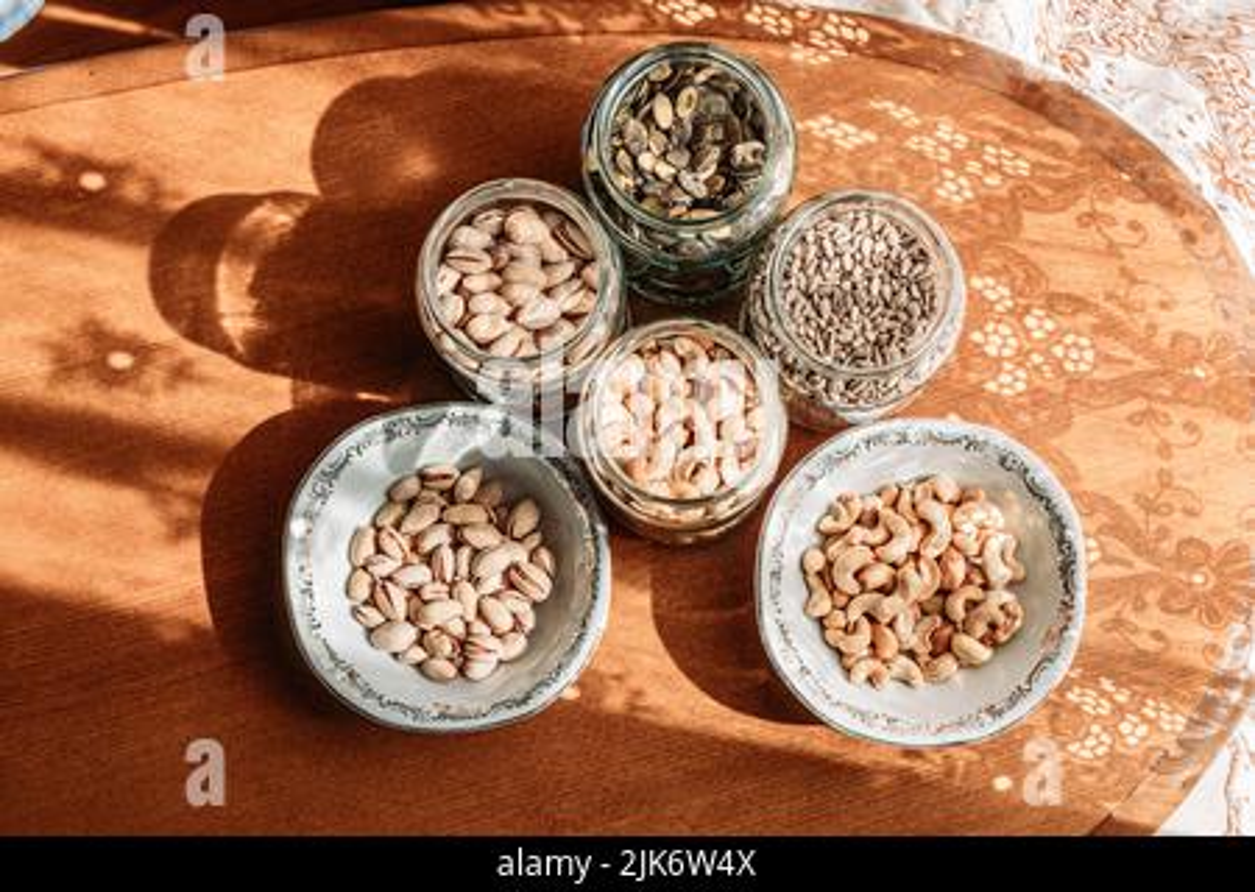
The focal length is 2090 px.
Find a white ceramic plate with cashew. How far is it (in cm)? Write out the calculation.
Location: (1036, 592)
Opposite edges: (885, 422), (966, 740)
Size in the image = sqrt((966 - 885)^2 + (740 - 422)^2) = 328 px
True size: about 14.3 cm
Distance = focal length * true size / size in the image = 2090 * 14.3 / 328 = 91.1 cm
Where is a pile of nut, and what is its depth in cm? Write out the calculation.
Location: (450, 572)
Opposite edges: (450, 466), (450, 678)
Size in the image = 678 - 466 = 212 px
True size: about 9.4 cm
Distance = focal length * true size / size in the image = 2090 * 9.4 / 212 = 92.7 cm
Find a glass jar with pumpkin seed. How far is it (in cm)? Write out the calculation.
Location: (687, 168)
Opposite edges: (684, 305), (693, 43)
Size in the image = sqrt((693 - 684)^2 + (305 - 43)^2) = 262 px
True size: about 11.4 cm
Distance = focal length * true size / size in the image = 2090 * 11.4 / 262 = 90.9 cm
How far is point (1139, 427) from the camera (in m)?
0.957
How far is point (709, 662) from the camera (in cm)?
94.1
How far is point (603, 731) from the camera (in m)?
0.934
